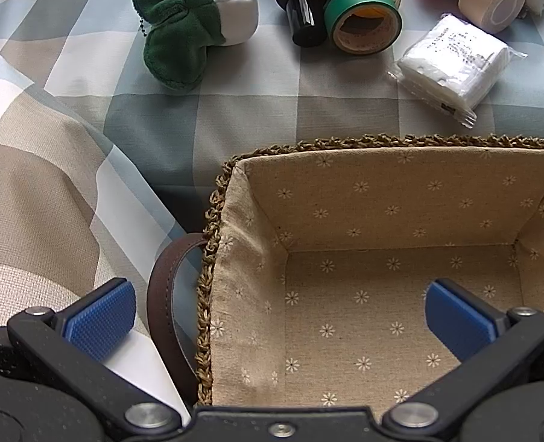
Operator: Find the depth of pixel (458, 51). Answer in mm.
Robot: 242
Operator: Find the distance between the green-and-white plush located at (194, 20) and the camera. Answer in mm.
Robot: 247
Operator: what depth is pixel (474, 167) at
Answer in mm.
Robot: 248
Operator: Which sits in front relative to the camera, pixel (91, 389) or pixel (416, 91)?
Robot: pixel (91, 389)
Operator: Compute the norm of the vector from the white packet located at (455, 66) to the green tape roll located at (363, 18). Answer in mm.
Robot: 68
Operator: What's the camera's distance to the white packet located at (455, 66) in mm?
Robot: 239
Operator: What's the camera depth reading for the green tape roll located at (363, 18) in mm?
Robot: 264
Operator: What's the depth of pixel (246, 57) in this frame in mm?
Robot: 285
